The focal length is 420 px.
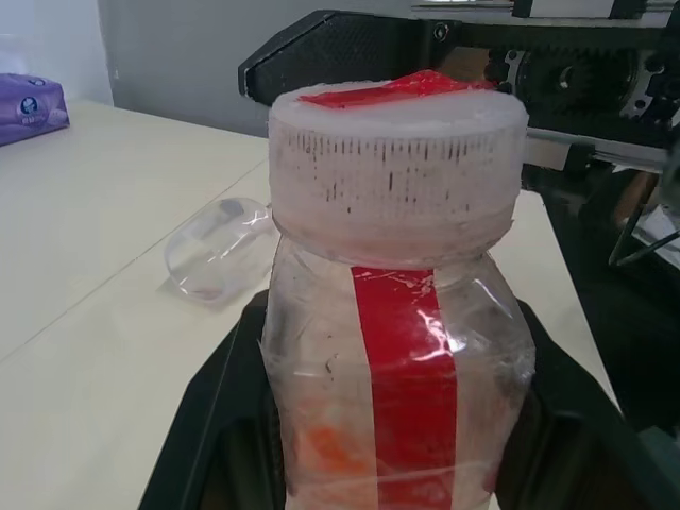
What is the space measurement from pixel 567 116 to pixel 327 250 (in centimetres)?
8.4

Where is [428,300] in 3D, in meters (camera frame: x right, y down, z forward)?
(0.013, 0.006, 0.060)

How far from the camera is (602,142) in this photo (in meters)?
0.107

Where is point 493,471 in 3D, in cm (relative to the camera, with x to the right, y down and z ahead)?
(2.5, 3.5, 6.7)

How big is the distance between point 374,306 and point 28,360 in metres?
0.282

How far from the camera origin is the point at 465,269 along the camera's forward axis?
0.063m

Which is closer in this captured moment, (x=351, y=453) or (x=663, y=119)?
(x=351, y=453)

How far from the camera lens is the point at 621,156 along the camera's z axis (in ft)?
0.349

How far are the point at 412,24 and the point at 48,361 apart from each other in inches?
10.91

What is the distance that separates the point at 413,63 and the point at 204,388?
9.4 centimetres

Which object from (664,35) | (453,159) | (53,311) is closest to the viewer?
(453,159)

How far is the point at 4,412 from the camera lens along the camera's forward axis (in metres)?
0.223

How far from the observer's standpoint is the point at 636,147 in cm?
10.5

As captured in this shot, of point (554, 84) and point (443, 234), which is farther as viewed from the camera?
point (554, 84)

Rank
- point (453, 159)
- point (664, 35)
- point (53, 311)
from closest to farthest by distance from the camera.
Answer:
point (453, 159)
point (664, 35)
point (53, 311)

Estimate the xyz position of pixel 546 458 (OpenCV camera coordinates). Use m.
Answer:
(0.030, 0.030, 0.061)

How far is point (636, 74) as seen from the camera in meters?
0.099

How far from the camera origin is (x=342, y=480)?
0.214 ft

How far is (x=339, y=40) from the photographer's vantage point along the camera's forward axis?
0.102 meters

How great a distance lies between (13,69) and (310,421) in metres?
0.721

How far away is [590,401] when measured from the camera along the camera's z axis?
61mm
